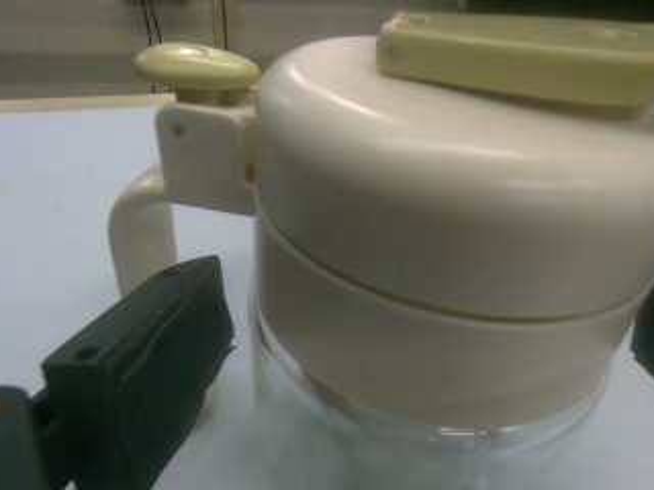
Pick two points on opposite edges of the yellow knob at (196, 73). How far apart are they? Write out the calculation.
True size ≈ 1.0 cm
Edges: (192, 103), (200, 46)
Size in pixels = √((200 - 192)² + (103 - 46)²) = 58 px
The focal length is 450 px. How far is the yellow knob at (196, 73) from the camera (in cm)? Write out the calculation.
Depth = focal length × true size / size in pixels = 450 × 1.0 / 58 = 7.8 cm
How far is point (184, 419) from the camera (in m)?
0.074
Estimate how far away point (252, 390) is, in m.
0.157
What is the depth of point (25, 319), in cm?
16.8
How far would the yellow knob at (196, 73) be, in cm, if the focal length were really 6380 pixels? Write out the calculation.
Depth = focal length × true size / size in pixels = 6380 × 1.0 / 58 = 110.0 cm
